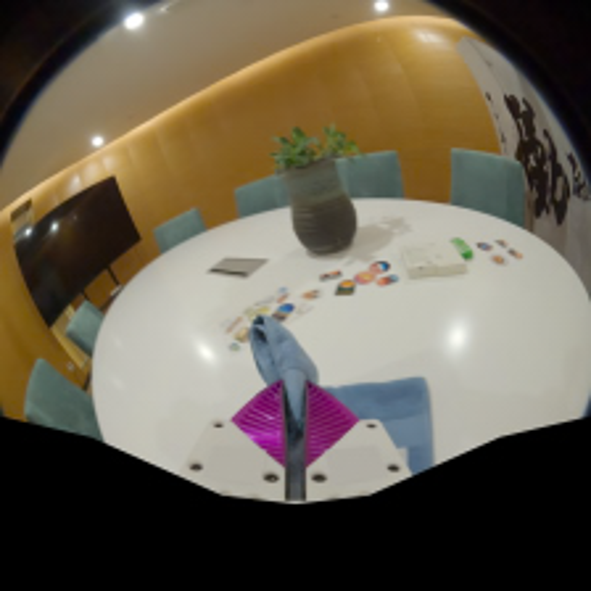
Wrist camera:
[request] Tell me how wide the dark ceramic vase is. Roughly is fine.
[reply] 0.17 m
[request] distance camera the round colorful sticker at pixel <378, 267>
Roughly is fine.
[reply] 0.56 m
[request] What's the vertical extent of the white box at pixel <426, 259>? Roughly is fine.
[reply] 0.03 m
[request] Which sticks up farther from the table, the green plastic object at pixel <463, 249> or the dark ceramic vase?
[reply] the dark ceramic vase
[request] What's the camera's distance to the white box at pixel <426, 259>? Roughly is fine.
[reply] 0.47 m
